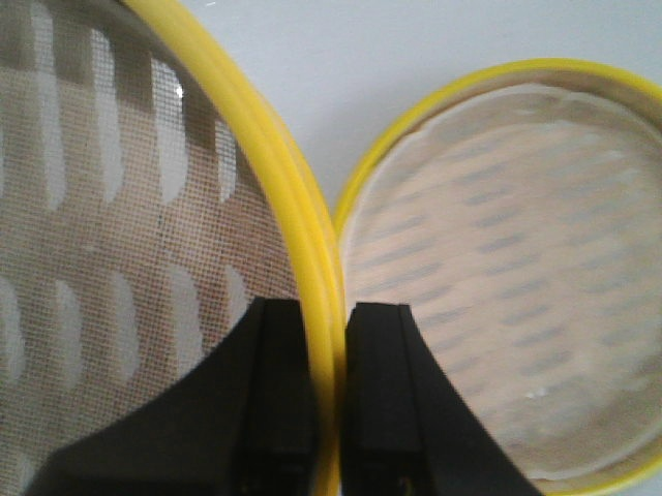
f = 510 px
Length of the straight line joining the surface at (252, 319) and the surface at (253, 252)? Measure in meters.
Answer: 0.040
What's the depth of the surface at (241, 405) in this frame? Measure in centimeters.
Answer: 7.6
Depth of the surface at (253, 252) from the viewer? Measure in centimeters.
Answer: 13.9
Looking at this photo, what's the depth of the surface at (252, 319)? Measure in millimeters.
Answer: 102
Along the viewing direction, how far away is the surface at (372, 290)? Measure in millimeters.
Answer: 274
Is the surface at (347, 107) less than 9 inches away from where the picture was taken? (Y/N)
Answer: N
